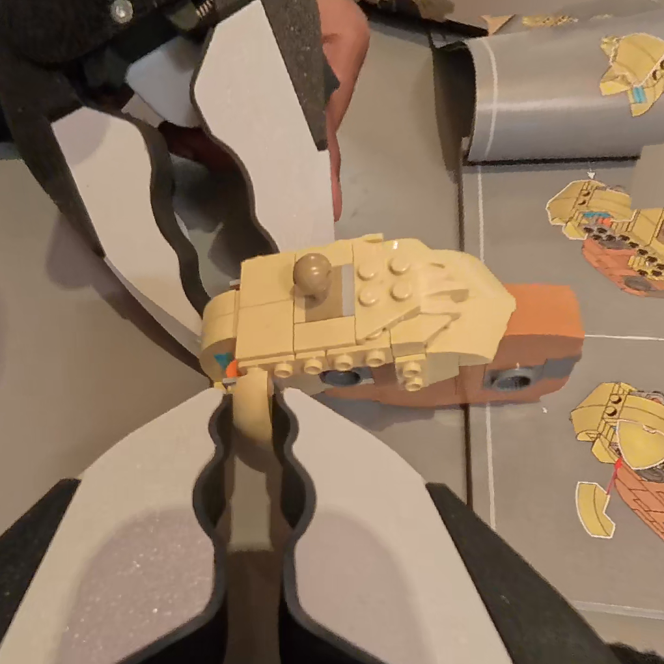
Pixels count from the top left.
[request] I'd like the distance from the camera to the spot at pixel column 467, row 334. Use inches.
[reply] 5.6 in
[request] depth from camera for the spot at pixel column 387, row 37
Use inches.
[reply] 12.6 in
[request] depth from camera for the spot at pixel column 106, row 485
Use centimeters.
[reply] 8.4 cm
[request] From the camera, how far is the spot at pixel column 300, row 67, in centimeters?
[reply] 15.9 cm
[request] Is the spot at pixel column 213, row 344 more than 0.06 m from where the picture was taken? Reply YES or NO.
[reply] YES
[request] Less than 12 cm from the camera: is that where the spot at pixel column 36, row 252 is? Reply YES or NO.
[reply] NO
